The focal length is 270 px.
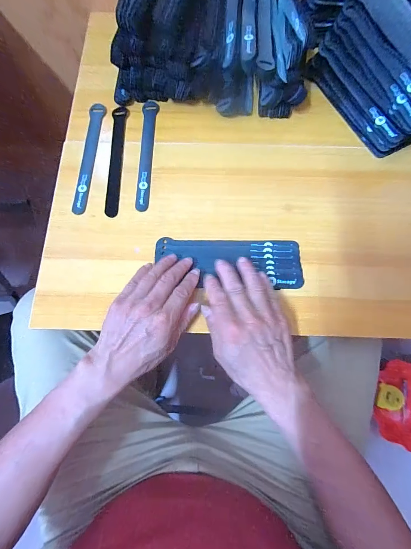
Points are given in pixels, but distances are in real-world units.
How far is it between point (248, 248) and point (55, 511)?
43.1cm

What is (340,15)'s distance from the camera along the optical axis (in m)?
0.38

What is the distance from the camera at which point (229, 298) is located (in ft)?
1.01

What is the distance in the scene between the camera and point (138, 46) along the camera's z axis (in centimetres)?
38.2

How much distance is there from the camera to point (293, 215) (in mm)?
393

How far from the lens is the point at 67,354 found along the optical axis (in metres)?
0.39

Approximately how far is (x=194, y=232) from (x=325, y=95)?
0.33 meters

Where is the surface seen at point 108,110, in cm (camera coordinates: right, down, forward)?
(-16.2, -27.3, 44.8)

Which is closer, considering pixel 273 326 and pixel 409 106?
pixel 273 326

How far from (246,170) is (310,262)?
173 mm

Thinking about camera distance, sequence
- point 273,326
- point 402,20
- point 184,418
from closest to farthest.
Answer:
1. point 273,326
2. point 402,20
3. point 184,418

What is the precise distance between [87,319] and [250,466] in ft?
0.99

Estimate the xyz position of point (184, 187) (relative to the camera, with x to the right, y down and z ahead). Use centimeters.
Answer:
(-3.3, -13.5, 41.2)

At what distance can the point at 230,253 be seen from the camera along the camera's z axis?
14.75 inches

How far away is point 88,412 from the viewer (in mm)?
272

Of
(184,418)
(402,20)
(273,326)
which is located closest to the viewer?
(273,326)

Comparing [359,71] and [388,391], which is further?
[388,391]

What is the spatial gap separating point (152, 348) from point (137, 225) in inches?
7.42

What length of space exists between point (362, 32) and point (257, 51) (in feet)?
0.48

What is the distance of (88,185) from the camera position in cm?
41.2

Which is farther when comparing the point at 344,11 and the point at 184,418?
the point at 184,418

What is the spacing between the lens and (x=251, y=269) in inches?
13.33

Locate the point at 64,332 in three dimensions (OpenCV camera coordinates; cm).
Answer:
(-20.9, 8.7, 39.2)
